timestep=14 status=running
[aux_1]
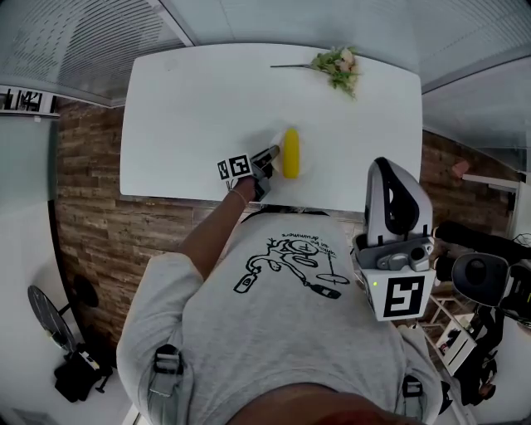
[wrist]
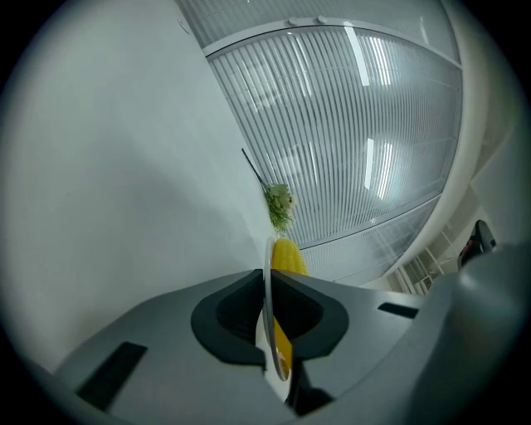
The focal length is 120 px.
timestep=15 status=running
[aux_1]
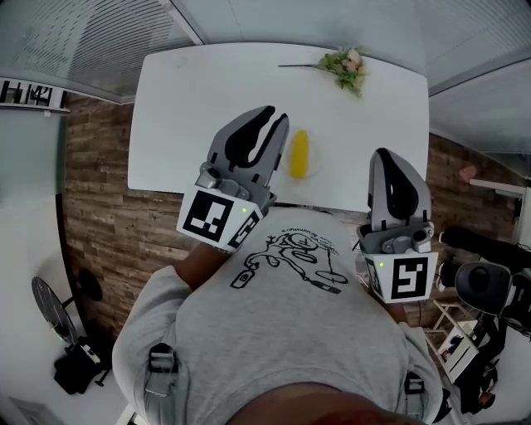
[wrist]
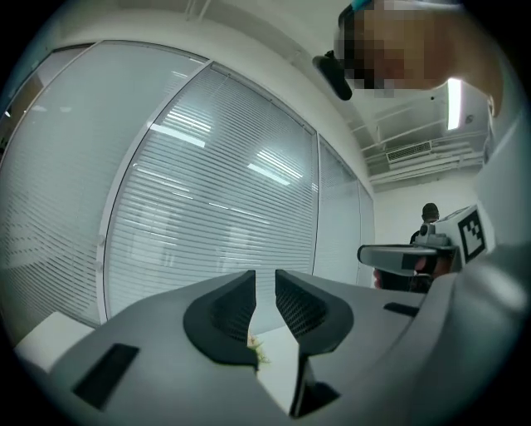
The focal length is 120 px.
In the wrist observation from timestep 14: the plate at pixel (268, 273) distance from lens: 3.9in
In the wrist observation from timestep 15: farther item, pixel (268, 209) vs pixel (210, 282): Pixel (268, 209)
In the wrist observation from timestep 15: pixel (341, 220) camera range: 43.2in
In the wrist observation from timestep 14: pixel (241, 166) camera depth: 10.3in
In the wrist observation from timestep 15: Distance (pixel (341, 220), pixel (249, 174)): 38.8in
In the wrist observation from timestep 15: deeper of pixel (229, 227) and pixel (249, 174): Pixel (249, 174)
